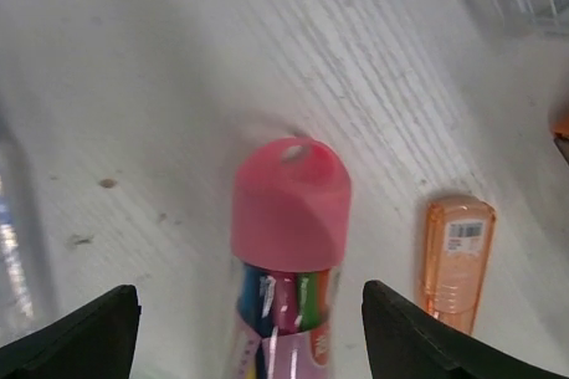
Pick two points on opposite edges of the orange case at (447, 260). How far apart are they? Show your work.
Actual size ≈ 2.7 cm
Endpoints: (420, 256), (486, 267)
Apparent size = sqrt((486 - 420)^2 + (267 - 256)^2) = 67 px
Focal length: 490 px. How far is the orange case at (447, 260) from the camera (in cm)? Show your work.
Depth = focal length * actual size / apparent size = 490 * 2.7 / 67 = 19.7 cm
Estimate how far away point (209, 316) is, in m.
0.216
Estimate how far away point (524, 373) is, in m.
0.078
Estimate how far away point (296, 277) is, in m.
0.169
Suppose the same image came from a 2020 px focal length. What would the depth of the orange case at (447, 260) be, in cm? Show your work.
Depth = focal length * actual size / apparent size = 2020 * 2.7 / 67 = 81.4 cm
